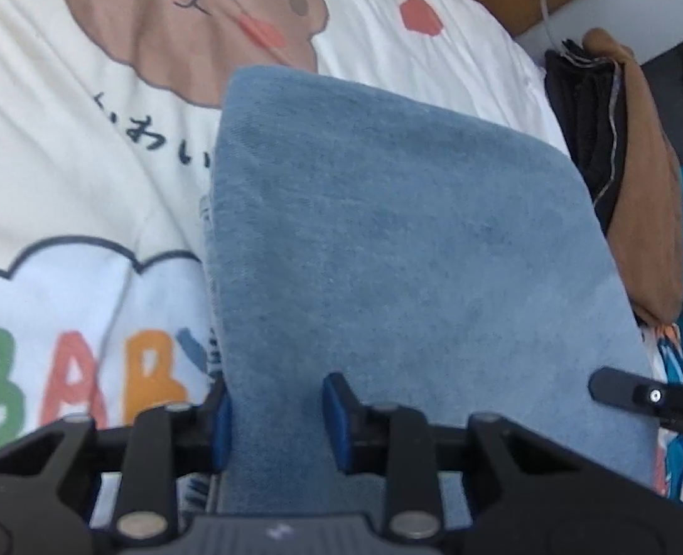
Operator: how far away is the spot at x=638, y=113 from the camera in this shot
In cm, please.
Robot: 40.3 cm.
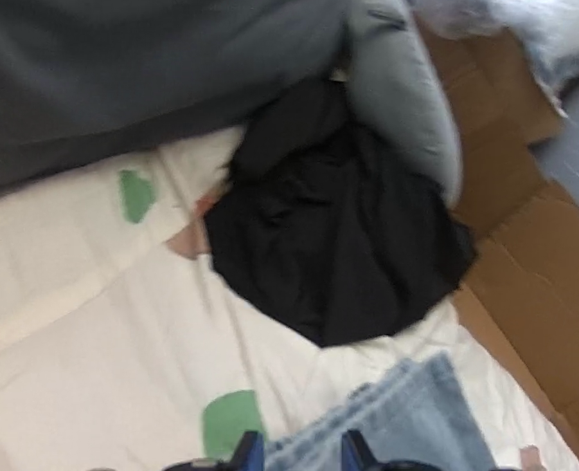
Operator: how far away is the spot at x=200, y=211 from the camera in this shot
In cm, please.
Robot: 40.6 cm.
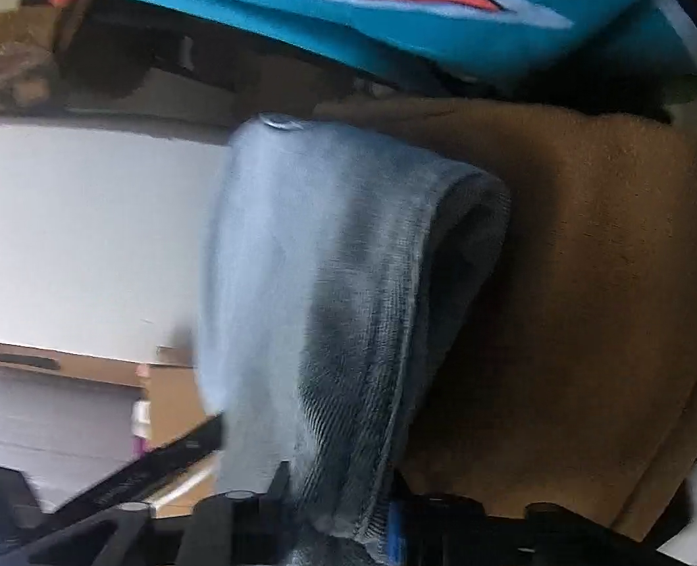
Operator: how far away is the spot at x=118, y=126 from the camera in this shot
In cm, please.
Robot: 41.9 cm.
